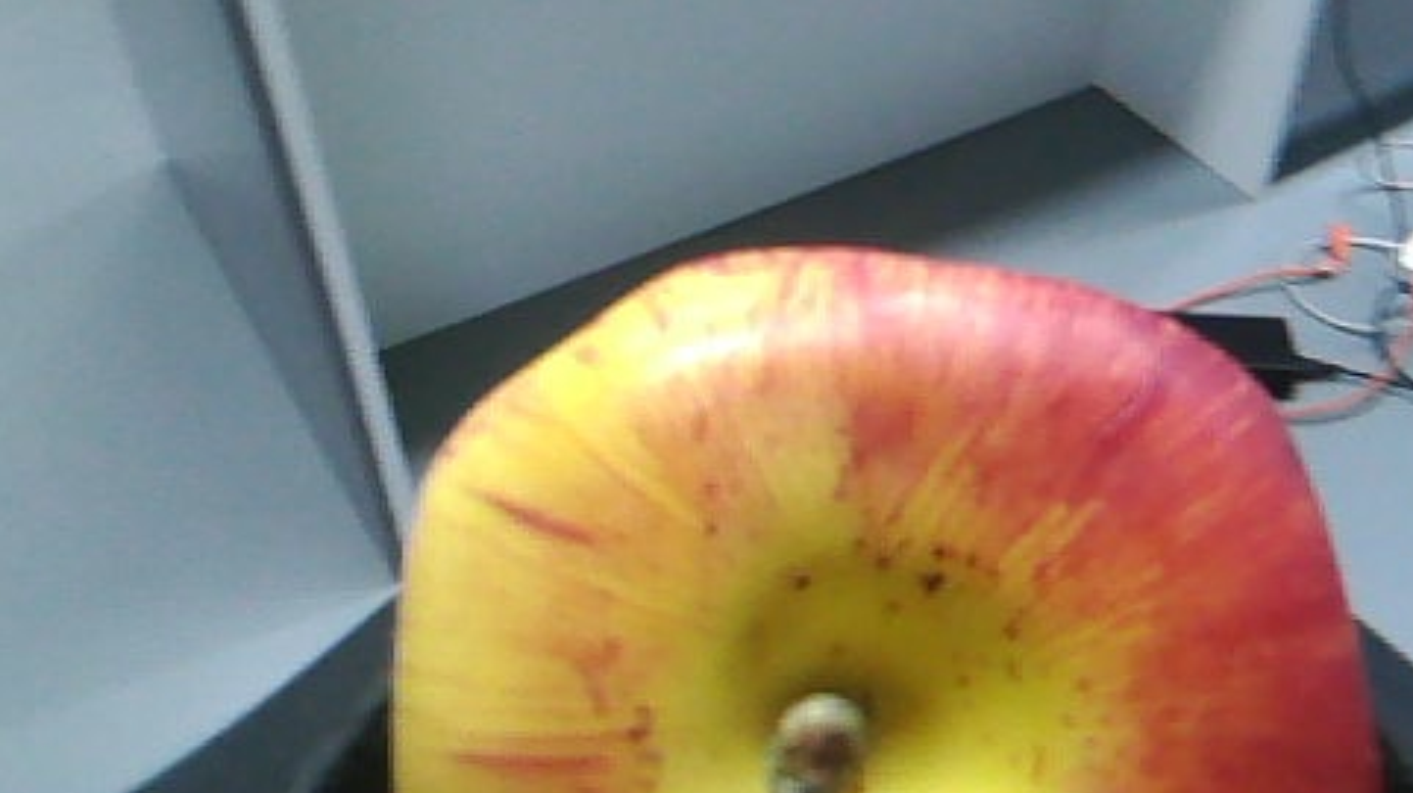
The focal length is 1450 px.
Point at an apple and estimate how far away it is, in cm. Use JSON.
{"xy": [876, 700], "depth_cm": 9.5}
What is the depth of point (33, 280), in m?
1.65
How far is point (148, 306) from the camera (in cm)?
162.7
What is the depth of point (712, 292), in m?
0.10
